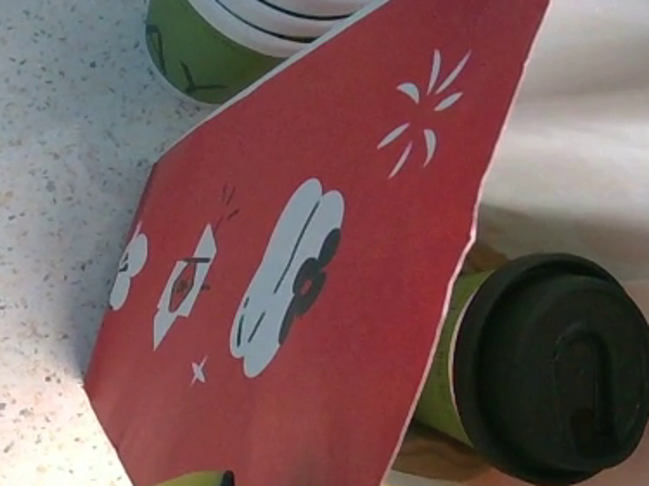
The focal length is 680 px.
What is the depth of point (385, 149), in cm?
9.2
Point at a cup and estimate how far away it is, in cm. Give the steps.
Pixel: (542, 376)
Edge pixels: (514, 474), (579, 259)
Span in pixels = √((579 - 514)² + (474 - 259)²) = 225 px
True span ≈ 8.4 cm
Distance = focal length · true span / span in pixels = 680 · 8.4 / 225 = 25.4 cm
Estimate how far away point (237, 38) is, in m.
0.240
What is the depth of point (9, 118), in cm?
30.5
